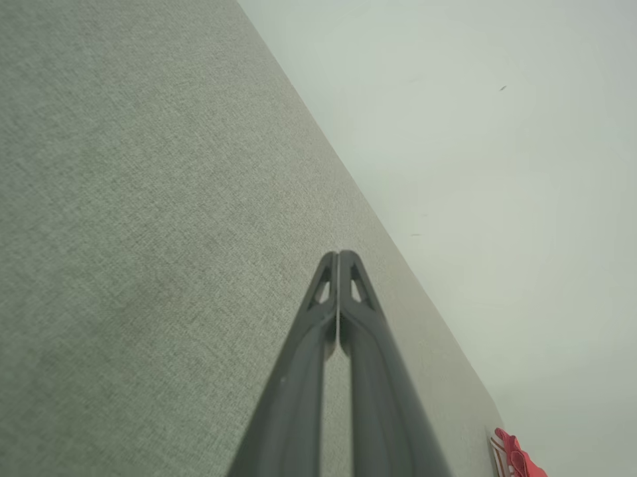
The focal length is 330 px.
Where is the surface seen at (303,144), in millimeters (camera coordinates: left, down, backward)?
(16, -108, -376)

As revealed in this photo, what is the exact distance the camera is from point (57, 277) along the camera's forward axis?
0.129 metres

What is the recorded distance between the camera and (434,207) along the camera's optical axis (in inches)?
24.92

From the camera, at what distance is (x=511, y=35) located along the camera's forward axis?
0.473 meters

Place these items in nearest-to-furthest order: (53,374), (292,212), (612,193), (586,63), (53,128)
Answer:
(53,374)
(53,128)
(292,212)
(586,63)
(612,193)

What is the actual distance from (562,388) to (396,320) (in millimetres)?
792

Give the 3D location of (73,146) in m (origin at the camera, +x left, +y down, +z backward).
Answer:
(0.114, -0.043, -0.154)

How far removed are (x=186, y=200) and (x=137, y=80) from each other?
0.268ft

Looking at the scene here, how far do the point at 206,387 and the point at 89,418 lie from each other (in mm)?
50

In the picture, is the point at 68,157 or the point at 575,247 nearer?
the point at 68,157

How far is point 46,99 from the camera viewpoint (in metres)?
0.153

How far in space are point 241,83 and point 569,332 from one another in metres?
0.866

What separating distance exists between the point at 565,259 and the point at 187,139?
0.732 metres

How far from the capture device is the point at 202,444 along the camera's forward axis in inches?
5.78

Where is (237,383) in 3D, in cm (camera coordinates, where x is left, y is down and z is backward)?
(4.3, 7.8, -17.1)

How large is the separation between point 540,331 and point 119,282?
2.881 ft

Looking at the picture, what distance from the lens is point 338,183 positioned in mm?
412

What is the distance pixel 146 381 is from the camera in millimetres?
140

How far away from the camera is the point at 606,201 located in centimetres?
55.6

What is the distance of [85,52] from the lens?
17.9cm

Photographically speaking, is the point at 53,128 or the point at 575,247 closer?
the point at 53,128

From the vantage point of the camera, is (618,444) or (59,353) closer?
(59,353)

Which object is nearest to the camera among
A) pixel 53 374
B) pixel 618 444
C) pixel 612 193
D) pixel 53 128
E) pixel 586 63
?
pixel 53 374
